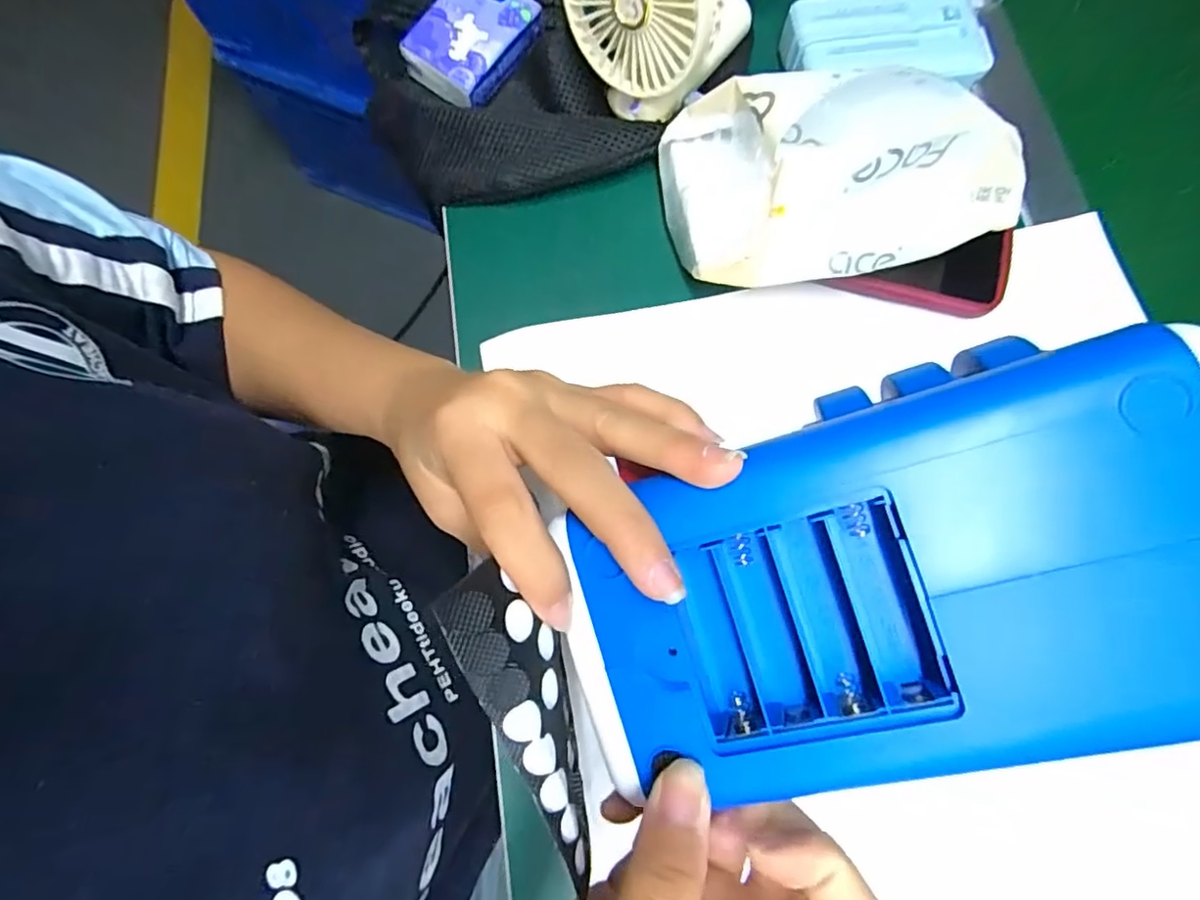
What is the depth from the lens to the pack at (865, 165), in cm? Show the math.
Edge pixels: (661, 193), (1023, 149)
Real size across the line of sight ~ 19.6 cm
Apparent size = sqrt((1023 - 661)**2 + (193 - 149)**2) = 365 px
Focal length ~ 580 px
Depth = focal length * real size / apparent size = 580 * 19.6 / 365 = 31.1 cm
